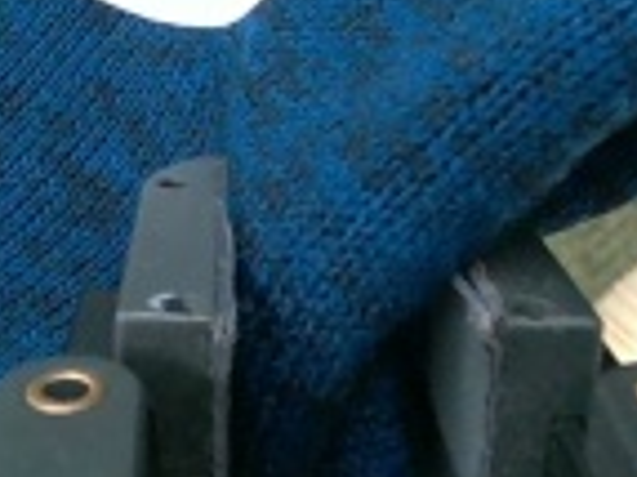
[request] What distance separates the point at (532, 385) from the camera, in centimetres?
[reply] Depth: 7.5 centimetres.
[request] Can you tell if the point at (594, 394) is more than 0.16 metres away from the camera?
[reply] No.
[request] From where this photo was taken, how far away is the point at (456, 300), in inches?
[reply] 3.2 inches from the camera.
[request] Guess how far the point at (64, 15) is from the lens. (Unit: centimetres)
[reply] The camera is 12.5 centimetres from the point at (64, 15).
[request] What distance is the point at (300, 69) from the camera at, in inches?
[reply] Somewhere near 3.5 inches.
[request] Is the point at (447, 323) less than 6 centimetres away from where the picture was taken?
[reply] No.
